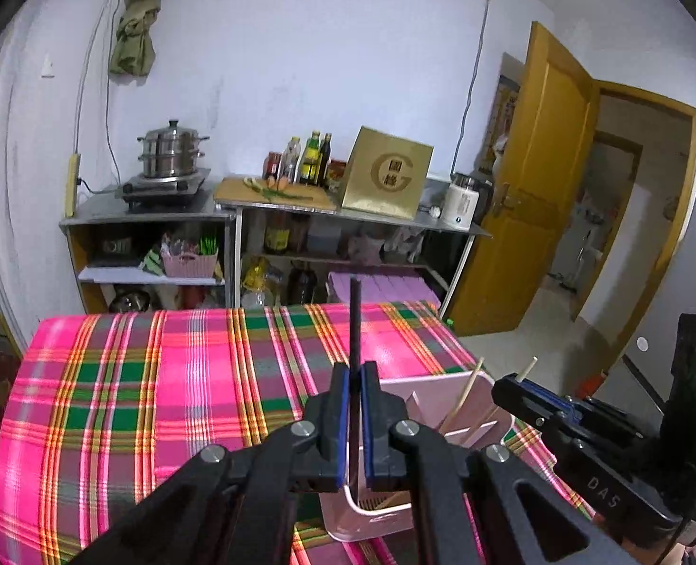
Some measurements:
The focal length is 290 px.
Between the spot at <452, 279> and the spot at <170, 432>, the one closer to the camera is the spot at <170, 432>.
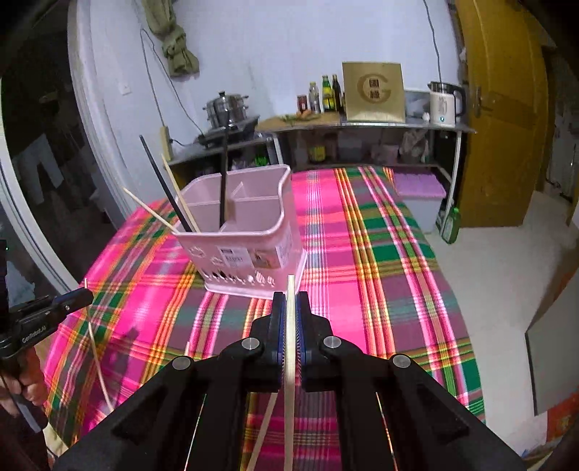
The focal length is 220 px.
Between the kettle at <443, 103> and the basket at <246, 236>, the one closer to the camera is the basket.
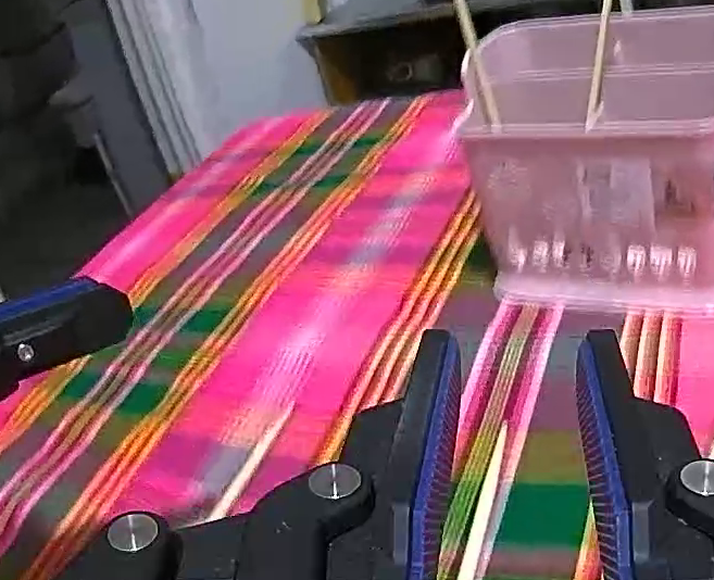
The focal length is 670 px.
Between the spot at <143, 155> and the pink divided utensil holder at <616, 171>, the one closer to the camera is the pink divided utensil holder at <616, 171>.
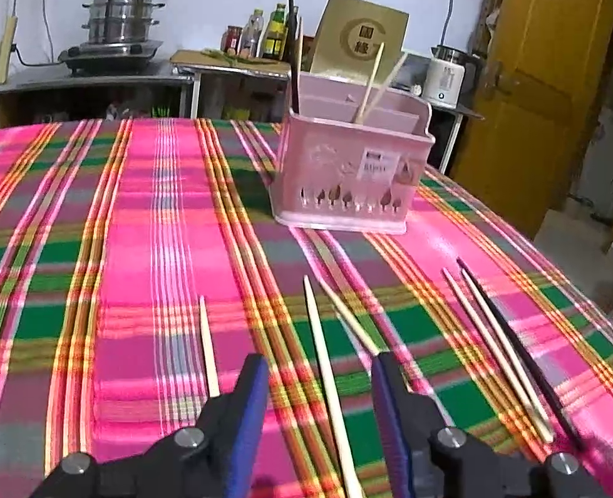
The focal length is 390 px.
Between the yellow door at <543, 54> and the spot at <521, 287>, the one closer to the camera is the spot at <521, 287>.
